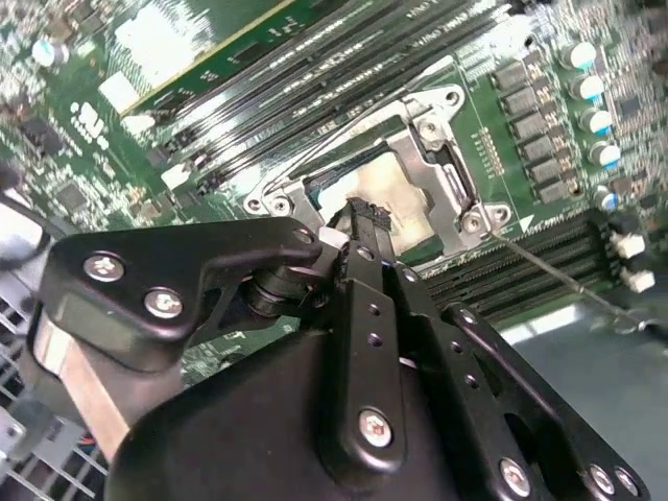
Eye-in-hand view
Does pixel x=367, y=70 sit beyond the 380 mm mark from the camera? Write 1 for yes and 0 for no.
Answer:
0
For this image, determine the depth of pixel x=564, y=468. (Unit: millimetres)
Answer:
82 mm from the camera.
Is pixel x=371, y=306 nearer to the camera than pixel x=153, y=357, or the other way round?
Answer:
I'd say pixel x=153, y=357.
